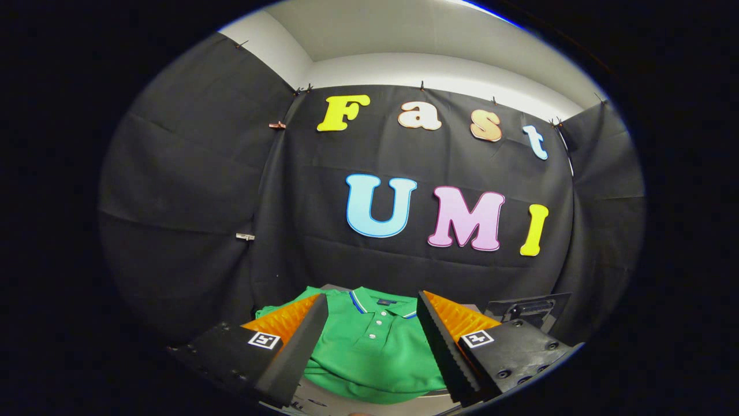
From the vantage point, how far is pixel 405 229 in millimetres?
822

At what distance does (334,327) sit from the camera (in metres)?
0.282

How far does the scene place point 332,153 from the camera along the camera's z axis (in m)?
0.882

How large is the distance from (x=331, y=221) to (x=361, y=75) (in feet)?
3.816

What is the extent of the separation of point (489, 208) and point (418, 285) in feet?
1.805

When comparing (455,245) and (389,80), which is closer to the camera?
(455,245)

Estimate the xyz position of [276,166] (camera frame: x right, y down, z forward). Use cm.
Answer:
(-52.9, -27.7, 87.7)

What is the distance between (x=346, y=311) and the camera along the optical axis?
1.166ft

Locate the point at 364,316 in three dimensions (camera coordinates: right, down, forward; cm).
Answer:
(-2.2, 26.3, 34.3)

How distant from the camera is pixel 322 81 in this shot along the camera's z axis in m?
0.983

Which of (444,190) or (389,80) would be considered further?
(389,80)

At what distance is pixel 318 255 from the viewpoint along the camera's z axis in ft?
2.772

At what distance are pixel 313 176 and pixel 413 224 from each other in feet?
1.818

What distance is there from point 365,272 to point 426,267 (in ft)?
0.930

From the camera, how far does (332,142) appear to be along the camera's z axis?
34.97 inches

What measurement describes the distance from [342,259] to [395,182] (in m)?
0.475

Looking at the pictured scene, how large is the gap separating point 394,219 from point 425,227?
0.488 ft

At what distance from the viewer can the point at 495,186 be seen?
0.790 metres

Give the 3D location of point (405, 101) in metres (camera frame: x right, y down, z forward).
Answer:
(0.174, -0.726, 0.880)

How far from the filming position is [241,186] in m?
0.712
